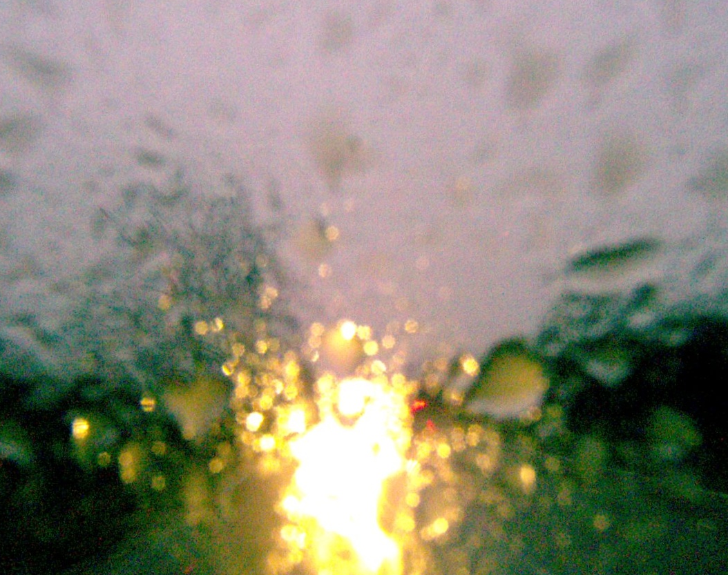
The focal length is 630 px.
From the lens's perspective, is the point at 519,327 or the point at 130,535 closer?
the point at 519,327

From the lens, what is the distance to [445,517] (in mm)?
8474

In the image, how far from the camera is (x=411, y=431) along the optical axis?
30017mm

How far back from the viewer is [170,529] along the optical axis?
8.44m

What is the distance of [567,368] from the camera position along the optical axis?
30530 millimetres

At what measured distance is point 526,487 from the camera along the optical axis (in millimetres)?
11179

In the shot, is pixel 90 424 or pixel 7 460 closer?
pixel 7 460

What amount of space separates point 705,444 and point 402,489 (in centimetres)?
870

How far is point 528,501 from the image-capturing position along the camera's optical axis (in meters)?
9.76

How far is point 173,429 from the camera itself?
71.2 feet

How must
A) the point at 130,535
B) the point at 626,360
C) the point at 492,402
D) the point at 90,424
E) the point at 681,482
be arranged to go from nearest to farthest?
1. the point at 130,535
2. the point at 681,482
3. the point at 90,424
4. the point at 626,360
5. the point at 492,402

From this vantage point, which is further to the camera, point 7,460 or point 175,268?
point 175,268

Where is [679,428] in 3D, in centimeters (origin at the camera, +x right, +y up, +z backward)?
(881, -396, -1760)

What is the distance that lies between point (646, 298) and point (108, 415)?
2321 cm

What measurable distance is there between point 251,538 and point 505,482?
6.14 m

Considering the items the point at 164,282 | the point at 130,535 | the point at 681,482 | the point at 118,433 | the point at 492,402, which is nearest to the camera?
the point at 130,535

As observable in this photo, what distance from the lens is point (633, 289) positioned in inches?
1272

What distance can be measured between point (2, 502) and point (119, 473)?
364 centimetres

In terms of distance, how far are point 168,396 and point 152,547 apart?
54.9 ft

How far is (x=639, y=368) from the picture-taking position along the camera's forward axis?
2182cm

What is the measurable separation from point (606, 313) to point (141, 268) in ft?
72.8

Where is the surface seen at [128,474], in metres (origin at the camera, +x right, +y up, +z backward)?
(-6.16, -4.83, -15.53)

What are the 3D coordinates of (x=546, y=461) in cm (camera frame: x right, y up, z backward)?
(457, -436, -1548)
